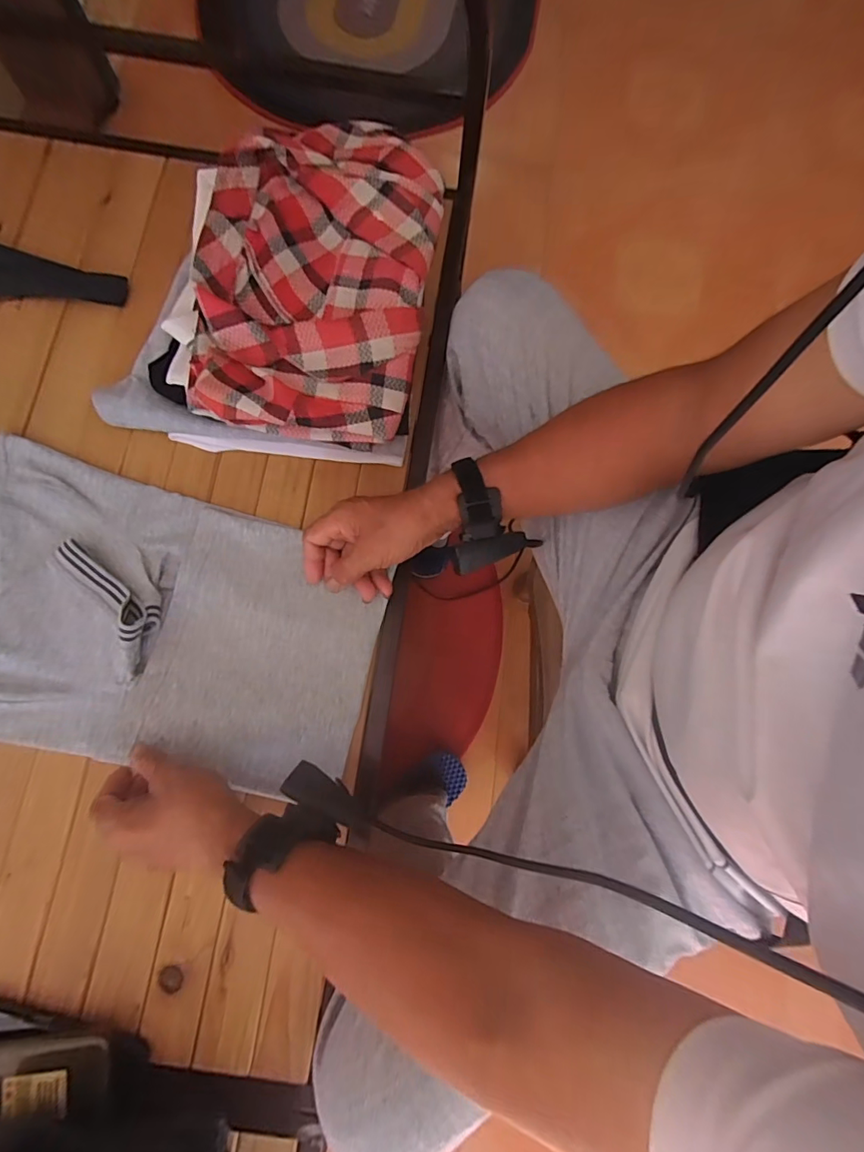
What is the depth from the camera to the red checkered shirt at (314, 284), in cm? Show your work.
Edges: (320, 125), (318, 440)
Actual size across the line of sight ≈ 30.5 cm
Size in the image = √((320 - 318)² + (440 - 125)²) = 315 px
Focal length ≈ 470 px
Distance = focal length · actual size / size in the image = 470 · 30.5 / 315 = 45.5 cm
